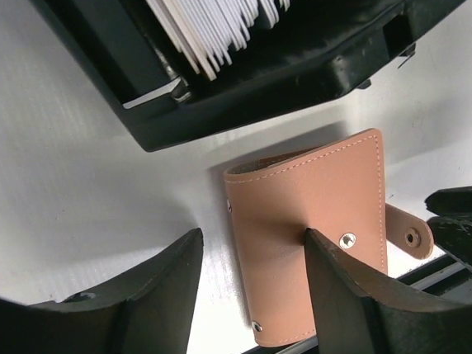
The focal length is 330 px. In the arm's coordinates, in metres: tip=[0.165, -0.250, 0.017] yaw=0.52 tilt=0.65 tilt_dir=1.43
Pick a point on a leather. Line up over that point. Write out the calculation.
Leather: pixel (325, 189)
Going straight down, the gripper lands at: (252, 235)
Error right in the image ≈ 0.029 m
Error up in the image ≈ 0.021 m
Image right, in the arm's axes = (cos(yaw), sin(yaw)) = (cos(0.52), sin(0.52)) = (0.868, 0.497)
Image up, in the arm's axes = (-sin(yaw), cos(yaw)) = (-0.497, 0.868)
Move = error right × image right + error up × image up = 0.029 × (0.868, 0.497) + 0.021 × (-0.497, 0.868) = (0.015, 0.033) m
Goal = tip + move = (0.165, -0.250) + (0.015, 0.033) = (0.180, -0.217) m
Length of the move = √(0.015² + 0.033²) = 0.036 m
Lined up already (within 0.02 m)? 0.036 ≥ 0.02, so no
